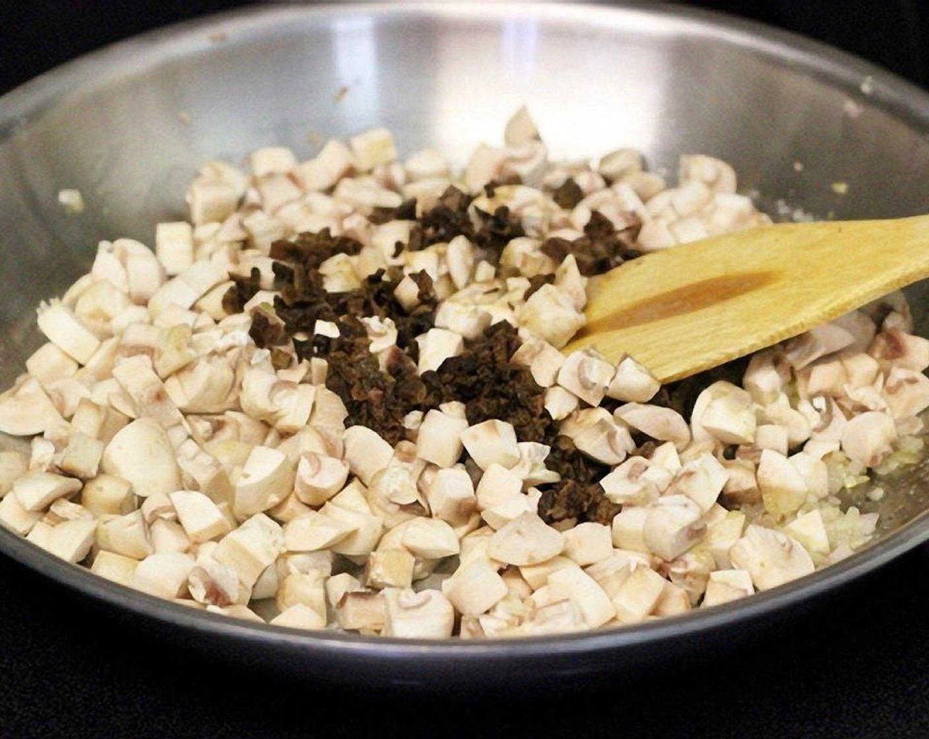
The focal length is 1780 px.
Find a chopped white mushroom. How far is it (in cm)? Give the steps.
Location: (770, 557)
Edge pixels: (732, 546), (813, 569)
Span in pixels = sqrt((813 - 732)**2 + (569 - 546)**2) = 84 px
Real span ~ 1.9 cm
Distance from the camera = focal length * real span / span in pixels = 1780 * 1.9 / 84 = 40.3 cm
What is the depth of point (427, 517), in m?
0.42
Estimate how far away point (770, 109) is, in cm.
53.1
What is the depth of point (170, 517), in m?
0.41
